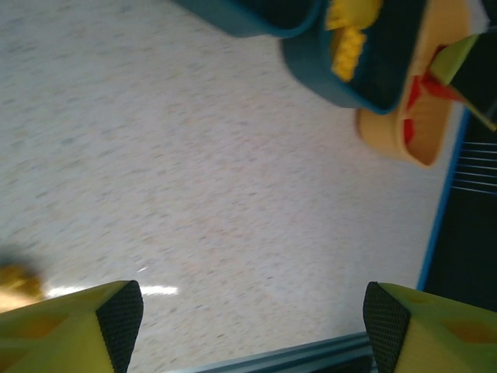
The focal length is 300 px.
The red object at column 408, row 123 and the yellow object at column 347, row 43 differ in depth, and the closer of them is the yellow object.
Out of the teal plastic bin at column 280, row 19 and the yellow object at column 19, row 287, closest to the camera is the yellow object.
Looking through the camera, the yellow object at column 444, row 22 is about 45 centimeters away.
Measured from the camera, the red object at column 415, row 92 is 45 centimeters away.
